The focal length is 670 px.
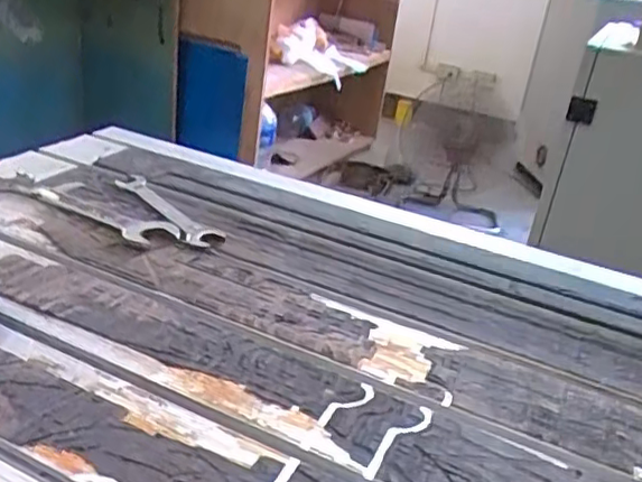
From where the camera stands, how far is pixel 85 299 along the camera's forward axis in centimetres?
56.5

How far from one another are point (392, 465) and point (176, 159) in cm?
58.9

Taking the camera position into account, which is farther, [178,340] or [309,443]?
[178,340]

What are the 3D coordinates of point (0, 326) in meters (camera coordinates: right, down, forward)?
(-0.253, 0.068, 0.521)

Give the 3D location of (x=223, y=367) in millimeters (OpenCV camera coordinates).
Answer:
(-75, 97, 512)

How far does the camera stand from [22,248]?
63.8 cm

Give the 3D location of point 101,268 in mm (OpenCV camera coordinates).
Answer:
(-204, 26, 616)

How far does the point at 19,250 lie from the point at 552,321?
1.688ft

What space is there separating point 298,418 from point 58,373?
177mm

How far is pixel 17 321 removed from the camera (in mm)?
532

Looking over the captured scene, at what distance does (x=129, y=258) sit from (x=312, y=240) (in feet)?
0.656

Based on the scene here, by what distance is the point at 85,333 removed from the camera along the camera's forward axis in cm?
53.0

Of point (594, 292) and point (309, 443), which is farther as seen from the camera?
point (594, 292)

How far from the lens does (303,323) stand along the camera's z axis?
583 mm

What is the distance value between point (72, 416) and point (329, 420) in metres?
0.175

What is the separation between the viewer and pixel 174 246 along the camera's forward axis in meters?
0.672

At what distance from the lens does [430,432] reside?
18.68 inches

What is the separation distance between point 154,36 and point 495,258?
206.2 cm

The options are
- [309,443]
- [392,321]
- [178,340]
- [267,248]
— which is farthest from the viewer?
[267,248]

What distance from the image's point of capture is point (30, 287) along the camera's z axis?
576 mm

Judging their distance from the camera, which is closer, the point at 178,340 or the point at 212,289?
the point at 178,340

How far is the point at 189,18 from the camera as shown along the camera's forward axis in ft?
7.958

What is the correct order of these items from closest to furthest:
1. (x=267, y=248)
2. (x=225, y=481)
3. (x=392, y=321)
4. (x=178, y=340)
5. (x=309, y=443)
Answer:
1. (x=225, y=481)
2. (x=309, y=443)
3. (x=178, y=340)
4. (x=392, y=321)
5. (x=267, y=248)
